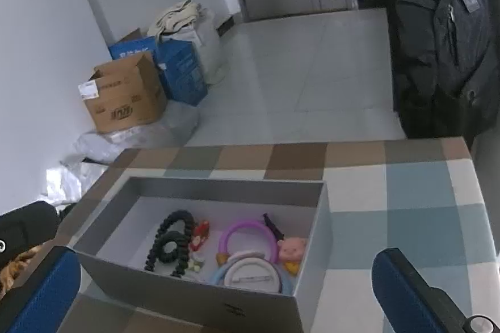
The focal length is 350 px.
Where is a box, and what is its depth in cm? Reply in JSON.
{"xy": [125, 95], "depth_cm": 120.7}
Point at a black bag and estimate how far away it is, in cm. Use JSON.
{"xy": [444, 39], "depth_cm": 38.6}
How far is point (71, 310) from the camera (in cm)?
27.2
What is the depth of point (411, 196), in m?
0.279
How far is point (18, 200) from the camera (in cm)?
102.1
